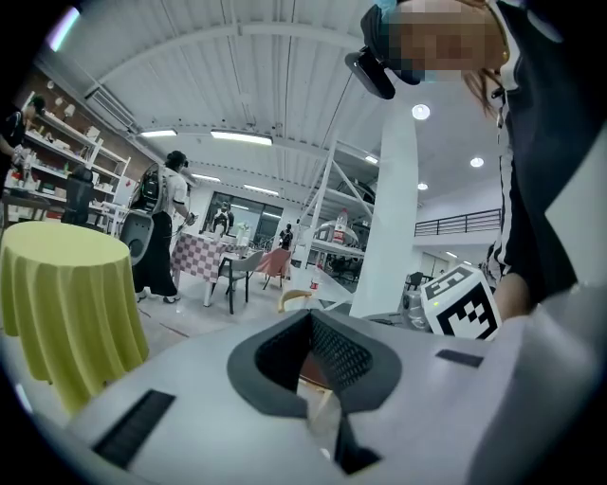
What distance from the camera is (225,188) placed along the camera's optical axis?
4.565 meters

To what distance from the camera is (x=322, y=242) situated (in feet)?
3.511

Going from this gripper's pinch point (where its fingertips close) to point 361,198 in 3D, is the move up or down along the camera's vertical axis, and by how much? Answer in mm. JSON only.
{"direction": "up", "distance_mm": 397}

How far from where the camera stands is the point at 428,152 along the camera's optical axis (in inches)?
143.83

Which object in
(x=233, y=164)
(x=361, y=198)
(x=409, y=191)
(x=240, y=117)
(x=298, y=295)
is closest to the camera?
(x=298, y=295)

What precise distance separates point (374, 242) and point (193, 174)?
5.759 meters

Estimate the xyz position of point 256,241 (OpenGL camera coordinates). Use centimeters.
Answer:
(-171.2, -3.6, -481.8)

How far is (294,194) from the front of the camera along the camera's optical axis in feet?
15.138

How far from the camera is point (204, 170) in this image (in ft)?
12.799

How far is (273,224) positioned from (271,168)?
1892 millimetres

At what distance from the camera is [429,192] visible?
569.8 centimetres

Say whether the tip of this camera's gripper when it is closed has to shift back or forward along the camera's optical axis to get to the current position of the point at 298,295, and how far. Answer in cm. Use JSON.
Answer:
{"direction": "forward", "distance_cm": 69.4}

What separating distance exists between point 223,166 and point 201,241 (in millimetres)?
3723

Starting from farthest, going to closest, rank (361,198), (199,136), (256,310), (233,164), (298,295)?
(233,164), (199,136), (256,310), (361,198), (298,295)

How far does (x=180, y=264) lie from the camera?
1.353m

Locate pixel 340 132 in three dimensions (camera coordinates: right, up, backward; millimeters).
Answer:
(570, 1758, -1965)

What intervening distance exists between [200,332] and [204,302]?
49.9cm

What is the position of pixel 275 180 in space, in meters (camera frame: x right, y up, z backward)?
(-0.953, 1.883, -4.258)

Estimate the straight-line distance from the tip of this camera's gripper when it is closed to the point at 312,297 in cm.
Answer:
100.4

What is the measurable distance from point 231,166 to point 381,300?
16.050 feet

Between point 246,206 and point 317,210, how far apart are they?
449.7 centimetres

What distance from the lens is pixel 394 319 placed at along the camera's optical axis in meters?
0.156

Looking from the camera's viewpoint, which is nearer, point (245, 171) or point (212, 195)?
point (245, 171)

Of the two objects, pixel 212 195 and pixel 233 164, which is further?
pixel 212 195

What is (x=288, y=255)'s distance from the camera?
281.2 cm

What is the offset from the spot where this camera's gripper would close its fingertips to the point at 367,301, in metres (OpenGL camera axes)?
(0.434, -0.391, -0.824)

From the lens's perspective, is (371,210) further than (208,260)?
No
